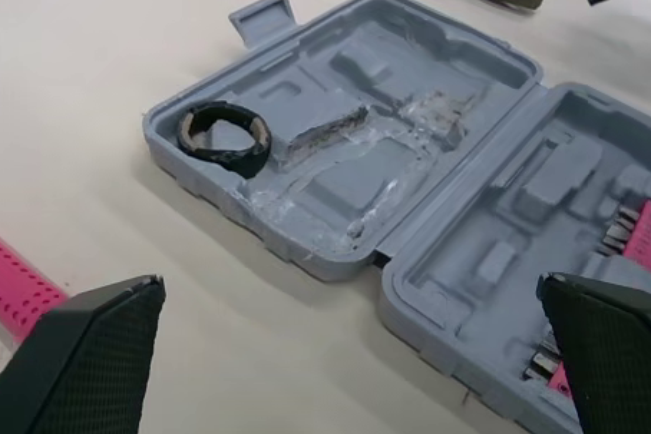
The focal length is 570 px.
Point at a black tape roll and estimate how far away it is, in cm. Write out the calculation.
Pixel: (198, 119)
Endpoints: (183, 117), (269, 153)
Size in pixels = √((269 − 183)² + (153 − 117)²) = 93 px
Physical size ≈ 4.4 cm
Distance from the camera = focal length × physical size / size in pixels = 570 × 4.4 / 93 = 27.0 cm
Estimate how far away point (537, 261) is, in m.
0.236
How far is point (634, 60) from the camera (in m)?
0.384
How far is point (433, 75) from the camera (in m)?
0.325
